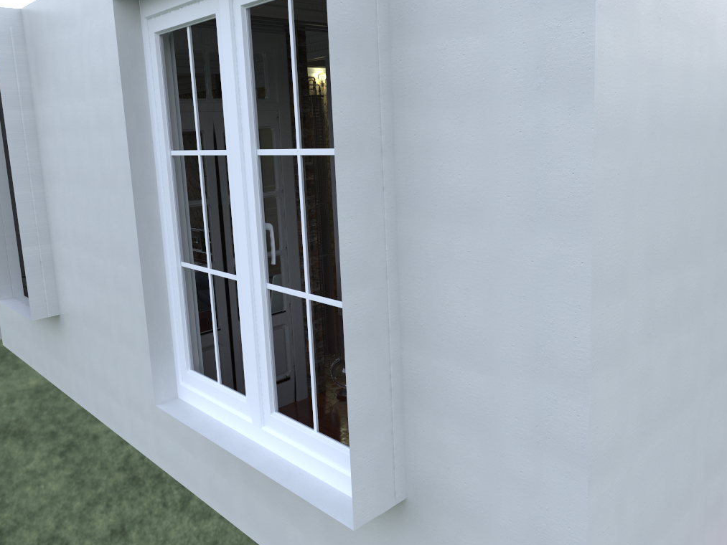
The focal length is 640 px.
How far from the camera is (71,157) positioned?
4.29 m

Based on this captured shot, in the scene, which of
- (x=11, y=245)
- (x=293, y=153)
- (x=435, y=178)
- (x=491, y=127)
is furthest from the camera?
(x=11, y=245)

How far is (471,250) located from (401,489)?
0.97m

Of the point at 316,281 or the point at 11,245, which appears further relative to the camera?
the point at 11,245

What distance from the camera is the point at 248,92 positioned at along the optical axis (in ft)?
8.03

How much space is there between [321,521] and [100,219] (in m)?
2.43

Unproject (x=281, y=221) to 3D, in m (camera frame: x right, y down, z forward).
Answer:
(-0.59, -0.37, 4.58)

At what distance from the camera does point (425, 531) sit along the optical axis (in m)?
2.34

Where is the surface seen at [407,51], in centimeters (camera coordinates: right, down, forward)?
(14, -70, 197)

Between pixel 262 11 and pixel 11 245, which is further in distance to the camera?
pixel 11 245

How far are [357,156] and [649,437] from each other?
1296mm

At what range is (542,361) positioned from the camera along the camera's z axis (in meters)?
1.83

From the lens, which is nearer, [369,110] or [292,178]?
[369,110]

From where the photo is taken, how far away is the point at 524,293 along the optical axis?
1.83 meters

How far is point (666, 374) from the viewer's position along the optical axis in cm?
211

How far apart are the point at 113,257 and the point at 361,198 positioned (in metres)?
2.57

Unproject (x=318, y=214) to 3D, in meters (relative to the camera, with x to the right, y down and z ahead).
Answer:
(-0.34, -0.43, 4.75)

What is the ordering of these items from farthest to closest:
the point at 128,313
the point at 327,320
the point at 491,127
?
1. the point at 327,320
2. the point at 128,313
3. the point at 491,127

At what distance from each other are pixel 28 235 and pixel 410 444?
378cm

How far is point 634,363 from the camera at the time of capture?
1925 millimetres

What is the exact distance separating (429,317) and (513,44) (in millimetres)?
900

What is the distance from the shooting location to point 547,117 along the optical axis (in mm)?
1670

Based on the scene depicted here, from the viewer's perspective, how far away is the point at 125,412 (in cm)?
434
